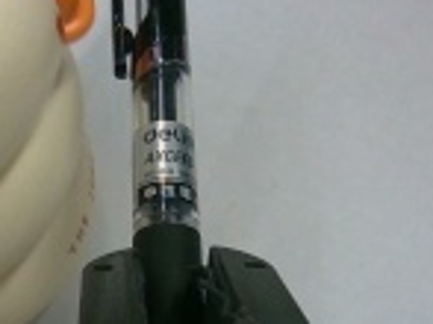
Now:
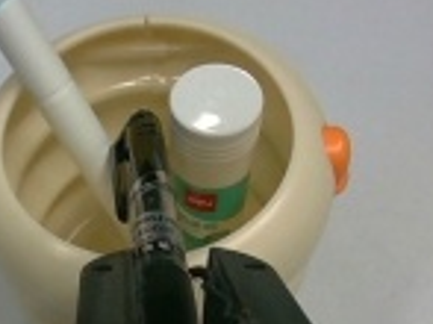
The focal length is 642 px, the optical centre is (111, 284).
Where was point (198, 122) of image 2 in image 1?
out of view
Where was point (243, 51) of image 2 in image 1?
out of view
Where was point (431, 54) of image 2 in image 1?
out of view
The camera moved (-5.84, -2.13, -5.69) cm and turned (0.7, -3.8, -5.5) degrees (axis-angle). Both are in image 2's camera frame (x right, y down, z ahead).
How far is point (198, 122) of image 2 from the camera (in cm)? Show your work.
Match in image 1: out of view, so can't triangulate
Depth ≈ 17.2 cm
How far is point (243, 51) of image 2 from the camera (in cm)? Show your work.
Match in image 1: out of view, so can't triangulate
Depth ≈ 18.1 cm
